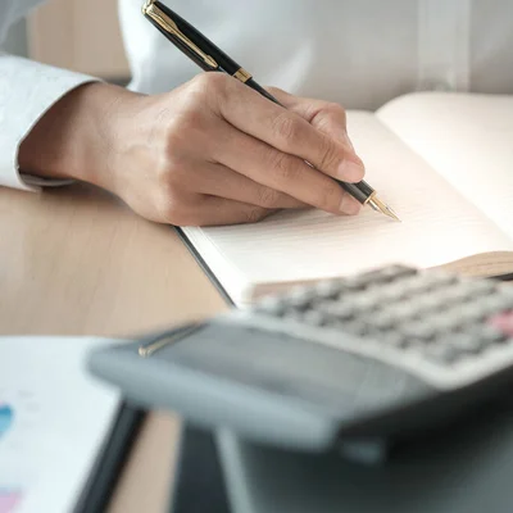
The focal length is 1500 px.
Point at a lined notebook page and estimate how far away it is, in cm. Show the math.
Pixel: (358, 234)
Opposite edges: (207, 259), (468, 203)
Span in pixels = √((468 - 207)² + (259 - 203)²) = 267 px
Physical span ≈ 13.1 cm
Depth = focal length × physical span / span in pixels = 1500 × 13.1 / 267 = 73.6 cm
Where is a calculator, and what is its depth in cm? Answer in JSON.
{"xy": [354, 358], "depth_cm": 53.8}
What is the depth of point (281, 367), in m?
0.534
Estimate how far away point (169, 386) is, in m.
0.527
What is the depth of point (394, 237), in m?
0.731
